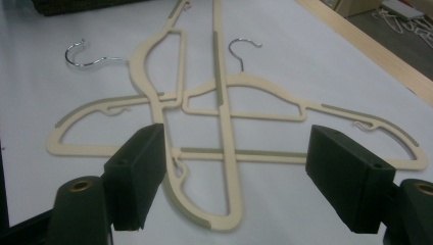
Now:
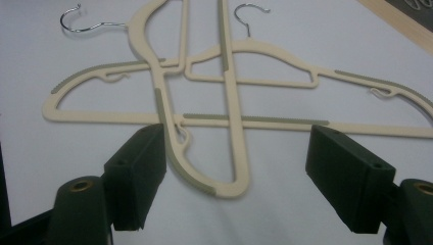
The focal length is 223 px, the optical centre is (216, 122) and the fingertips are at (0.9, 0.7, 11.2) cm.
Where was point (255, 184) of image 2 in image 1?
[249, 217]
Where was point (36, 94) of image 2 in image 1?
[40, 128]
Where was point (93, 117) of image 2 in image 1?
[95, 151]
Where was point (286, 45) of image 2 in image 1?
[277, 79]
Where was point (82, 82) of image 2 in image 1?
[84, 115]
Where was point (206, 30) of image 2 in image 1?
[203, 64]
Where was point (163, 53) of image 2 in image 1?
[162, 87]
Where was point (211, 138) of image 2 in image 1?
[207, 171]
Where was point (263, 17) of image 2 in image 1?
[256, 52]
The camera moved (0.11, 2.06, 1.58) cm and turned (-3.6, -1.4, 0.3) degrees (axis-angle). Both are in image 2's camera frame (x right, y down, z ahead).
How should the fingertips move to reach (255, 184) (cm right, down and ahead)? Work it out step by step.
Same point in image 1: (249, 217)
Lens distortion: small
Corrected for the turn = (249, 217) rotated by (3.6, 1.4, -0.3) degrees = (254, 201)
Shift in y = 201 − 184 = 17 px
Pixels from centre = 201 − 122 = 79 px
Depth = (focal length × move down − pixels from centre × move ahead) / shift = (223 × 2.06 − 79 × 1.58) / 17 = (459.38 − 124.82) / 17 = 334.56 / 17 = 19.7 cm
Right of the camera = (x − centre x) × depth / focal length = (255 − 216) × 19.7 / 223 = 3.4 cm
Down from the camera = (y − centre y) × depth / focal length = (184 − 122) × 19.7 / 223 = 5.5 cm
From the fingertips = (right, down, depth) − fingertips = (3.4, 5.5, 19.7) − (0.9, 0.7, 11.2) = (2.5, 4.8, 8.5) cm
Between the fingers? no
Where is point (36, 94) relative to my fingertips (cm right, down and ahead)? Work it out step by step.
Same point in image 1: (40, 128)
Lens distortion: small
Corrected for the turn = (40, 128) rotated by (3.6, 1.4, -0.3) degrees = (49, 115)
Shift in y = 115 − 94 = 21 px
Pixels from centre = 115 − 122 = -7 px
Depth = (focal length × move down − pixels from centre × move ahead) / shift = (223 × 2.06 − (-7) × 1.58) / 21 = (459.38 − (-11.06)) / 21 = 470.44 / 21 = 22.4 cm
Right of the camera ≈ -18.3 cm
Down from the camera ≈ -2.9 cm
From the fingertips = (right, down, depth) − fingertips = (-18.3, -2.9, 22.4) − (0.9, 0.7, 11.2) = (-19.2, -3.6, 11.2) cm
Between the fingers? no
